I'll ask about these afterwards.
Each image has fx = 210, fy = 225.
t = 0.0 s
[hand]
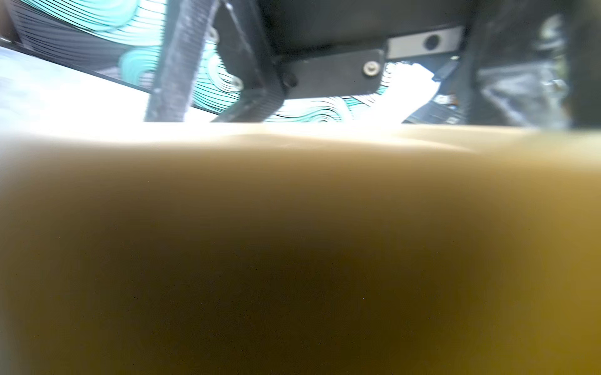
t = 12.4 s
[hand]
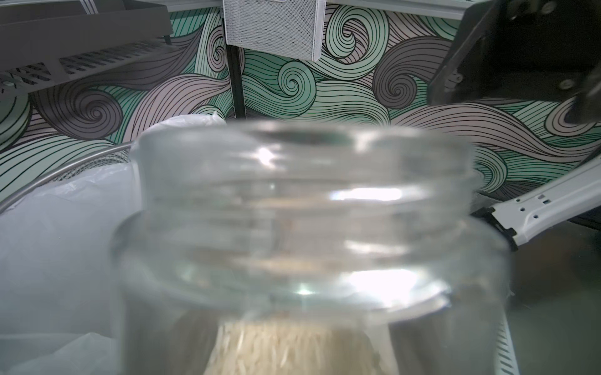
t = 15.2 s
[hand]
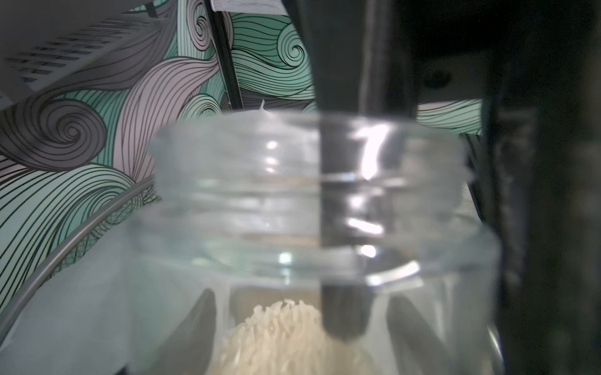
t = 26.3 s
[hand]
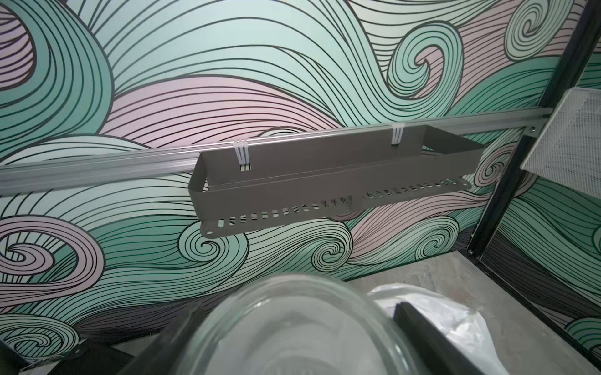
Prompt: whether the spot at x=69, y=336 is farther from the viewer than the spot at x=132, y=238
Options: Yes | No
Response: Yes

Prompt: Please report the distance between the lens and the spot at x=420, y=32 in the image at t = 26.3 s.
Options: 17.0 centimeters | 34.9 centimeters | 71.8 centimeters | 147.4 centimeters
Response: 34.9 centimeters

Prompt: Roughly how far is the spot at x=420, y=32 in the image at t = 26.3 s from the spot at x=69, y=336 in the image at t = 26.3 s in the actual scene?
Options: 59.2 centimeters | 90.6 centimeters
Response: 90.6 centimeters

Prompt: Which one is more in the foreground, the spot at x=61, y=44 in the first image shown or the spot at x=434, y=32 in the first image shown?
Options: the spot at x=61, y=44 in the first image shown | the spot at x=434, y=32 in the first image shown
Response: the spot at x=434, y=32 in the first image shown

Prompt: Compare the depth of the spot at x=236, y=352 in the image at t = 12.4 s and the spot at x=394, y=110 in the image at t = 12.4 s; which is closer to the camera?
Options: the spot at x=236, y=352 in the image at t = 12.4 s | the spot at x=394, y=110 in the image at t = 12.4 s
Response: the spot at x=236, y=352 in the image at t = 12.4 s

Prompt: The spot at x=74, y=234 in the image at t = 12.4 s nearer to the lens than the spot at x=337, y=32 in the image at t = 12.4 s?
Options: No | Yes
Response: Yes

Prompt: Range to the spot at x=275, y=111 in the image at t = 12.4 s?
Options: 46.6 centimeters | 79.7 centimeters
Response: 79.7 centimeters

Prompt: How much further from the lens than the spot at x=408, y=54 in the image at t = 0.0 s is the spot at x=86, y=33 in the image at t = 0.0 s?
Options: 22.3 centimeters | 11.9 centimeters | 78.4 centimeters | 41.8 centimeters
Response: 41.8 centimeters

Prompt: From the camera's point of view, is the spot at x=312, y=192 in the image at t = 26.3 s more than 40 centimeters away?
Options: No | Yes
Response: No

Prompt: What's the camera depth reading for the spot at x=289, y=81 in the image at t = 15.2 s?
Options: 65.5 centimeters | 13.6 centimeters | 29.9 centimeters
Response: 65.5 centimeters

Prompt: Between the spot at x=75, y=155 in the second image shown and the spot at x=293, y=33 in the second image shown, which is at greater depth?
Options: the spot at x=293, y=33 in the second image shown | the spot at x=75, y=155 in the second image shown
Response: the spot at x=293, y=33 in the second image shown

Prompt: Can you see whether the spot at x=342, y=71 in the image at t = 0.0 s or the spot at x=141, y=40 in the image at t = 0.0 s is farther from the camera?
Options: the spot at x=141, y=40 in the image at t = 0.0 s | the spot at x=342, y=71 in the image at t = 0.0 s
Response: the spot at x=141, y=40 in the image at t = 0.0 s

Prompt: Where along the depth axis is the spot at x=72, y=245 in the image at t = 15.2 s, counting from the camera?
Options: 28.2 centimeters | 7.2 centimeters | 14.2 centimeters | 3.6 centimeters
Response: 14.2 centimeters

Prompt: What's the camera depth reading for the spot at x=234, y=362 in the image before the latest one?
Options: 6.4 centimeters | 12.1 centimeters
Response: 6.4 centimeters

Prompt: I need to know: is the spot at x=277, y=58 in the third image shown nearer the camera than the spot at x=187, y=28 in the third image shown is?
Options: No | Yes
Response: No

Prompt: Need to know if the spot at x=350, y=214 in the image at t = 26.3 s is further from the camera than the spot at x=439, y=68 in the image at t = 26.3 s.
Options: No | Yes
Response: Yes

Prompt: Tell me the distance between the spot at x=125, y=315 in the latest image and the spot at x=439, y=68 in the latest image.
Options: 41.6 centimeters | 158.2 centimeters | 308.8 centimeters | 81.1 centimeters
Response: 81.1 centimeters

